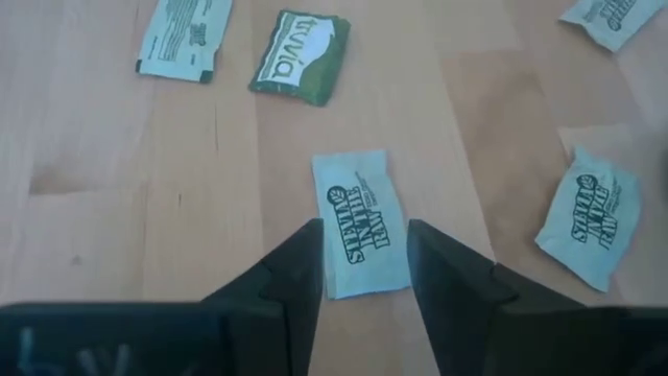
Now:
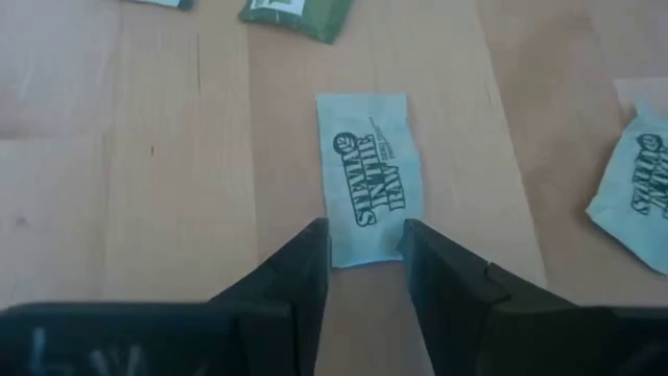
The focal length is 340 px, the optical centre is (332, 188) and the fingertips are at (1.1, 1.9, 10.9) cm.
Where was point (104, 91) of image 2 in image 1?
[142, 151]
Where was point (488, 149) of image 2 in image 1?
[455, 192]
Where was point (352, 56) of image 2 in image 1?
[340, 119]
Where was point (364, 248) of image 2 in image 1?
[355, 282]
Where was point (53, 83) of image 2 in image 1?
[101, 146]
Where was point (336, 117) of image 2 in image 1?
[329, 173]
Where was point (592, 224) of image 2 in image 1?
[540, 250]
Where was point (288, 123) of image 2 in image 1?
[290, 179]
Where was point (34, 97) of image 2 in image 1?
[87, 158]
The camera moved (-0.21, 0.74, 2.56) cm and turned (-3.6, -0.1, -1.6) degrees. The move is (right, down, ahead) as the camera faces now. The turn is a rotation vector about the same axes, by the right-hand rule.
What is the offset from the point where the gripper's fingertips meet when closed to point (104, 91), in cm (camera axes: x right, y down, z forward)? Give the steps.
Same point in image 1: (142, 151)
Lens distortion: small
With the camera's turn undone = (142, 151) rotated by (3.6, 0.1, 1.6) degrees = (142, 124)
Shift in x = 142 − 104 = 38 px
Pixels from centre = 142 − 332 = -190 px
Depth = (focal length × move right − pixels from centre × move ahead) ÷ shift = (340 × (-0.21) − (-190) × 2.56) ÷ 38 = (-71.4 − (-486.4)) ÷ 38 = 415 ÷ 38 = 10.9 cm
Right of the camera = (x − centre x) × depth ÷ focal length = (104 − 332) × 10.9 ÷ 340 = -7.3 cm
Down from the camera = (y − centre y) × depth ÷ focal length = (91 − 188) × 10.9 ÷ 340 = -3.1 cm
From the fingertips = (right, down, depth) − fingertips = (-7.3, -3.1, 10.9) − (1.1, 1.9, 10.9) = (-8.4, -5.0, 0.0) cm
Would closing now pinch that exact spot? no
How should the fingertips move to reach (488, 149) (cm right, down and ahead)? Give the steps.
Same point in image 1: (455, 192)
Lens distortion: small
With the camera's turn undone = (455, 192) rotated by (3.6, 0.1, 1.6) degrees = (456, 174)
Shift in x = 456 − 488 = -32 px
Pixels from centre = 456 − 332 = 124 px
Depth = (focal length × move right − pixels from centre × move ahead) ÷ shift = (340 × (-0.21) − 124 × 2.56) ÷ (-32) = (-71.4 − 317.44) ÷ (-32) = -388.84 ÷ (-32) = 12.2 cm
Right of the camera = (x − centre x) × depth ÷ focal length = (488 − 332) × 12.2 ÷ 340 = 5.6 cm
Down from the camera = (y − centre y) × depth ÷ focal length = (149 − 188) × 12.2 ÷ 340 = -1.4 cm
From the fingertips = (right, down, depth) − fingertips = (5.6, -1.4, 12.2) − (1.1, 1.9, 10.9) = (4.5, -3.3, 1.3) cm
Would closing now pinch that exact spot? no
